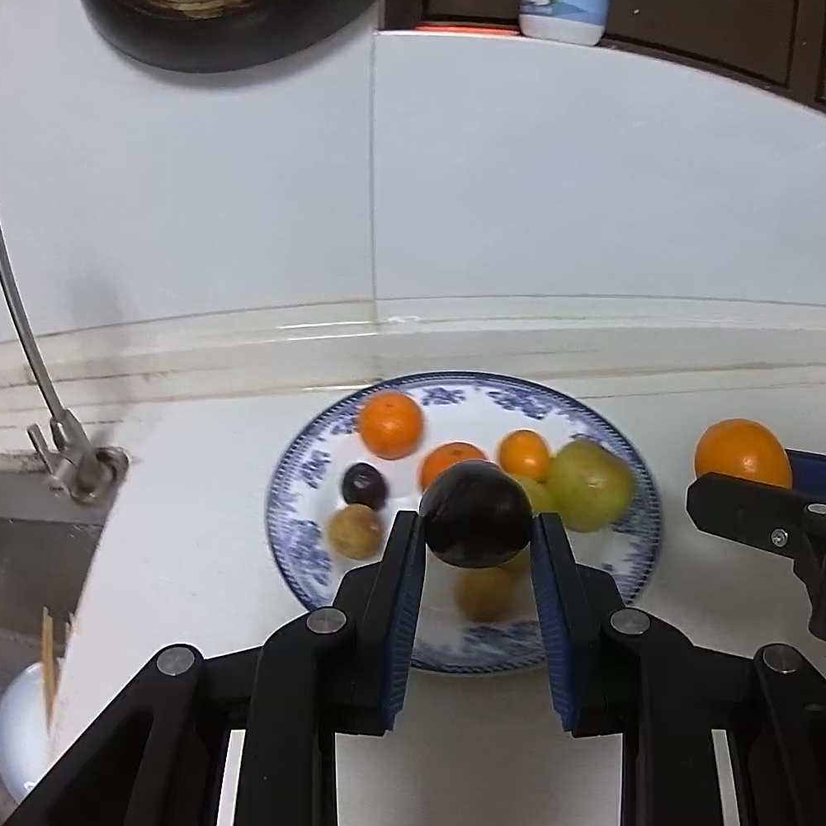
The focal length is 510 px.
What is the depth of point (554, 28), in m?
0.267
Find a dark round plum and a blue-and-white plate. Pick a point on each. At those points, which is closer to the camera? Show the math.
Dark round plum: pixel (479, 513), depth ≈ 11.9 cm
Blue-and-white plate: pixel (304, 464), depth ≈ 28.7 cm
Depths: 11.9 < 28.7
Answer: dark round plum
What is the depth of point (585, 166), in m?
0.316
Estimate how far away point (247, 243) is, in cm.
30.7
